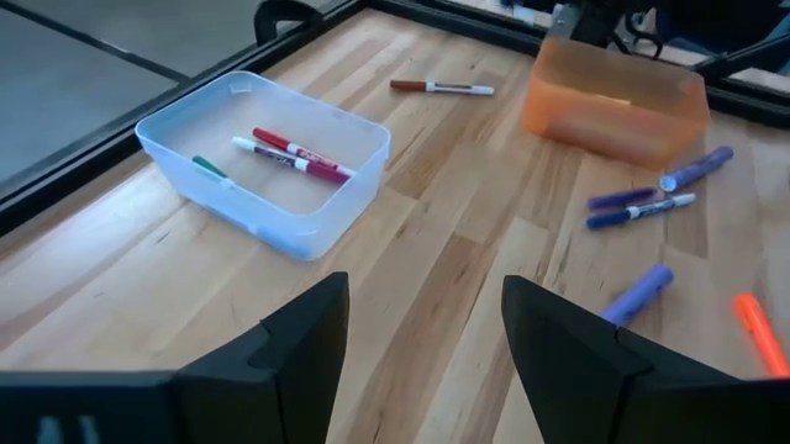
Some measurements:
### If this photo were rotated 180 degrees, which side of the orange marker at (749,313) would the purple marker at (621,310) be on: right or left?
right

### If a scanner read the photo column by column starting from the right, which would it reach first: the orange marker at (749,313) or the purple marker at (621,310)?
the orange marker

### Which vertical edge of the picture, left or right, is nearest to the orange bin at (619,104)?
right

